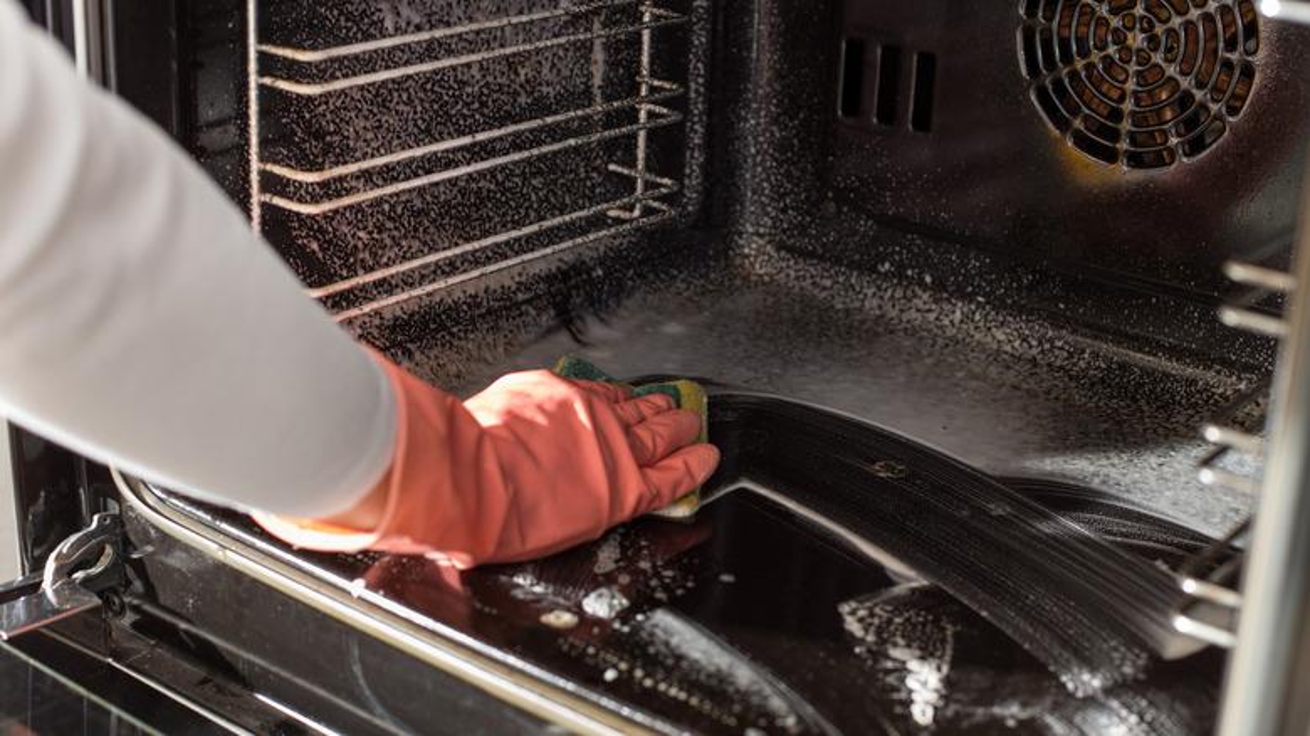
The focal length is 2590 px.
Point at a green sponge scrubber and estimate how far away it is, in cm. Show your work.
Location: (669, 389)
Edges: (570, 355), (699, 508)
Span in the image = √((699 − 570)² + (508 − 355)²) = 200 px
Actual span ≈ 10.5 cm
Distance from the camera = focal length × actual span ÷ span in the image = 2590 × 10.5 ÷ 200 = 136.0 cm
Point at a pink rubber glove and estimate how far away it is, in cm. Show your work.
Location: (521, 469)
Edges: (256, 516), (716, 449)
Span in the image = √((716 − 256)² + (516 − 449)²) = 465 px
Actual span ≈ 21.7 cm
Distance from the camera = focal length × actual span ÷ span in the image = 2590 × 21.7 ÷ 465 = 120.9 cm
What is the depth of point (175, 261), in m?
0.942
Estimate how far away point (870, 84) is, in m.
1.491
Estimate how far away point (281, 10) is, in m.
1.266
